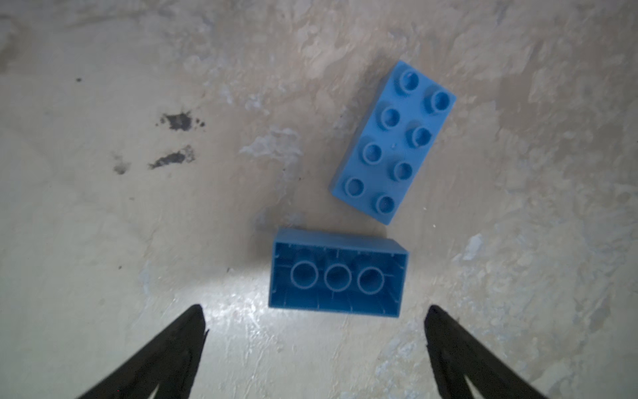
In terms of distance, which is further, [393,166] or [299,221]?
[299,221]

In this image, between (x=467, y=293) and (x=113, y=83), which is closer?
(x=113, y=83)

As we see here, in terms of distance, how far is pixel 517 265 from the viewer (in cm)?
13.4

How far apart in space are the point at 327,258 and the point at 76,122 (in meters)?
0.14

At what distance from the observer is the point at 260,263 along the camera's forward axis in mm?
127

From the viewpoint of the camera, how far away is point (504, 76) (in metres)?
0.12

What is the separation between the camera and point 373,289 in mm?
108

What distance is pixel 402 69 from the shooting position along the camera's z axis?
0.323 ft

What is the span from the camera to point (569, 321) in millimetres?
140

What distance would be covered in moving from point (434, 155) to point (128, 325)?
19.4 cm

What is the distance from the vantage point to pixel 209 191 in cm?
12.0

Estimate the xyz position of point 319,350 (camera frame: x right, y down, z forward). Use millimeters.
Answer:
(3, 86, 135)

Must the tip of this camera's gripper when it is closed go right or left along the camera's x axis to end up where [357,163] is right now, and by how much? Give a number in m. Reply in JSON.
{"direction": "right", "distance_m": 0.020}

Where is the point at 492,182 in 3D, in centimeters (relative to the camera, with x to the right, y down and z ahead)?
(10.0, -0.8, 12.7)

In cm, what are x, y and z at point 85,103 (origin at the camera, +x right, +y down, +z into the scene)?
(-11.5, -4.4, 11.3)

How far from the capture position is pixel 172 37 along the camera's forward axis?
11.1cm

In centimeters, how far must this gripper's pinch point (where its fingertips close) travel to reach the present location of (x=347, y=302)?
2.3

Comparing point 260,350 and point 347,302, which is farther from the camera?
point 260,350

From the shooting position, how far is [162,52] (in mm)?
111

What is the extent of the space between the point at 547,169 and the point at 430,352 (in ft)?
0.39

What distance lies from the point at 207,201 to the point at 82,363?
0.12 meters

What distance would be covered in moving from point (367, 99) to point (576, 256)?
0.504ft

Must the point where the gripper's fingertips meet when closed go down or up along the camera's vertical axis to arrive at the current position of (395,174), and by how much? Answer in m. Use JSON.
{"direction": "up", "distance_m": 0.060}

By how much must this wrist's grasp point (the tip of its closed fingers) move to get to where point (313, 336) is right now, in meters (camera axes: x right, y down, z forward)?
(0.000, 0.028, 0.039)

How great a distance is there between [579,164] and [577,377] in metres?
0.13
